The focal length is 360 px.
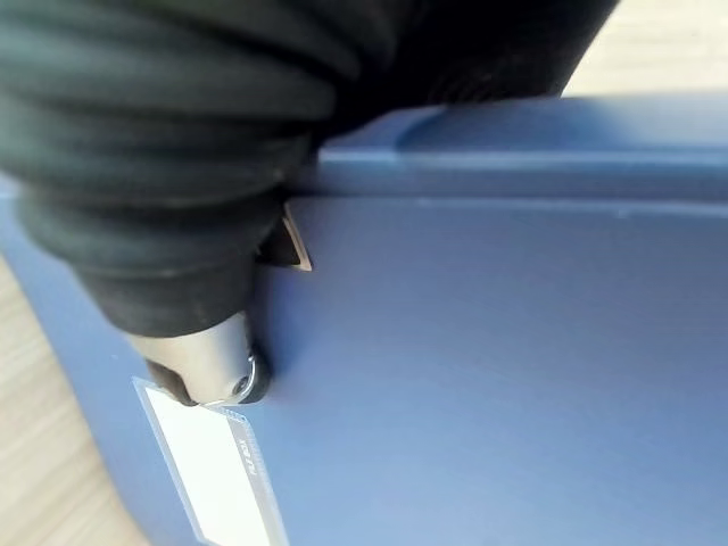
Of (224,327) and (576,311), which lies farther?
(224,327)

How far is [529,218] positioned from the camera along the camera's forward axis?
0.062 m

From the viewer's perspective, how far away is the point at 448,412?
3.37 inches

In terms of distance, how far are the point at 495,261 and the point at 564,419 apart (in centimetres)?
3.8

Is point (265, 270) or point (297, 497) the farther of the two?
point (297, 497)

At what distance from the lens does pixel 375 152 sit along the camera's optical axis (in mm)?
66

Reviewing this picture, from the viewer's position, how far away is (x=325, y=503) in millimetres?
120

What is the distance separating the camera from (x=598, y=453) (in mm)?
74

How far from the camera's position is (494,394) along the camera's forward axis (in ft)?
0.259

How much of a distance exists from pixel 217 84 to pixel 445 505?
0.107 metres

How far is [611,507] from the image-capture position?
3.10 inches

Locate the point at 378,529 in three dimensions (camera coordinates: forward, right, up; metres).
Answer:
(0.111, 0.010, -0.074)

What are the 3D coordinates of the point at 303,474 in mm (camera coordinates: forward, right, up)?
(119, -14, -61)

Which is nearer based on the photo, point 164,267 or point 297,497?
point 164,267

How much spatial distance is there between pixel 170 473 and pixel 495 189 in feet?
0.600

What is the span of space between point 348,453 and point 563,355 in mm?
65

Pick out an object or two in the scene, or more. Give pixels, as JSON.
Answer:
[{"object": "blue folder", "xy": [488, 341]}, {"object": "white label", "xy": [211, 468]}]

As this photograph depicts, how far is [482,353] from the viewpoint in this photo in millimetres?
76
